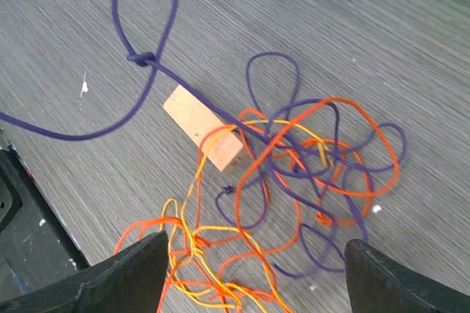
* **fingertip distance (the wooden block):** 14.3cm
